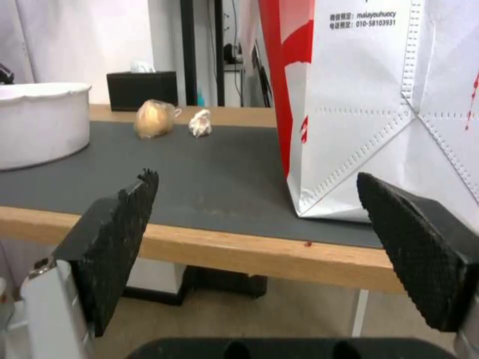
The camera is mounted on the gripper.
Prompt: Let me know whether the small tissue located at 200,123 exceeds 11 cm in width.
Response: No.

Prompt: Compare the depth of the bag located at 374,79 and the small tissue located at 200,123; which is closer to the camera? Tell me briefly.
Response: the bag

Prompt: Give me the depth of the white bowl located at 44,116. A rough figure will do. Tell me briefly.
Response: Roughly 41 cm from the viewpoint.

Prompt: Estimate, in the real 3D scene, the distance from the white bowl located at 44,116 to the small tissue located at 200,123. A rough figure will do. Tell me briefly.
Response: Roughly 29 cm in a straight line.

